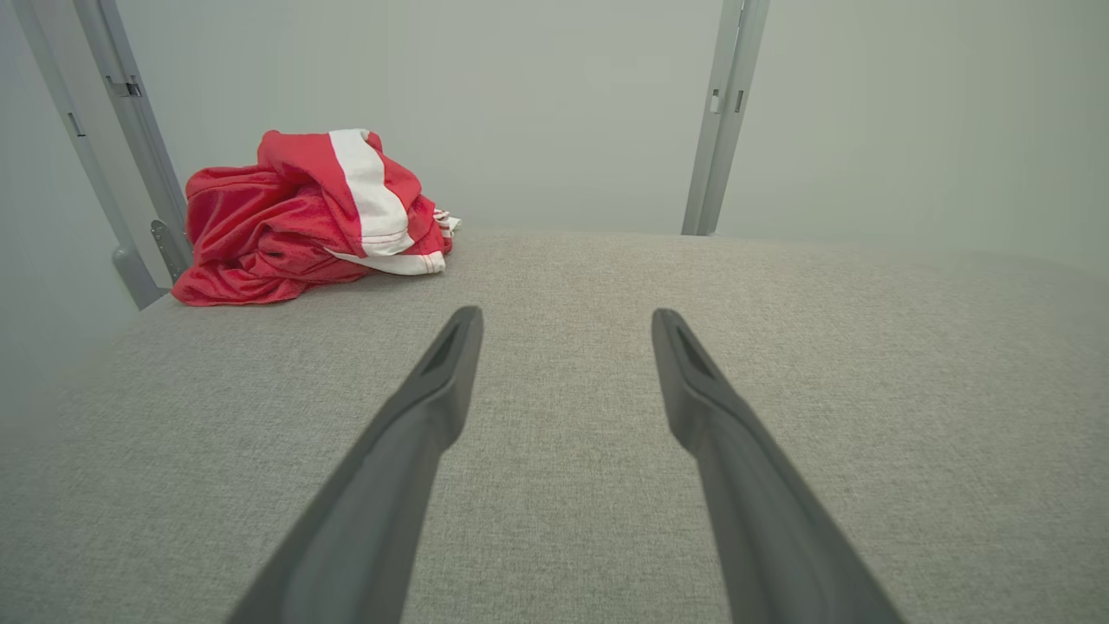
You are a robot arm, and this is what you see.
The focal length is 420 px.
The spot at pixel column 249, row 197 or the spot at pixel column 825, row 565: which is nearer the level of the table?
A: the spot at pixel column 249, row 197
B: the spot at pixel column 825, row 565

A

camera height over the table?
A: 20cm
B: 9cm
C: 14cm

A

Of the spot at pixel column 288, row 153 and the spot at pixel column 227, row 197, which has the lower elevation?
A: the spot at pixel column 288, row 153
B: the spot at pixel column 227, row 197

B

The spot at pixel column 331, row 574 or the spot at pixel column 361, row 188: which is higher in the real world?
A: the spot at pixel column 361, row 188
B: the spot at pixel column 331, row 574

B

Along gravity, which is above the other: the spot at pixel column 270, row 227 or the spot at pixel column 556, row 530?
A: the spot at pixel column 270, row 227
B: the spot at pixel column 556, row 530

A

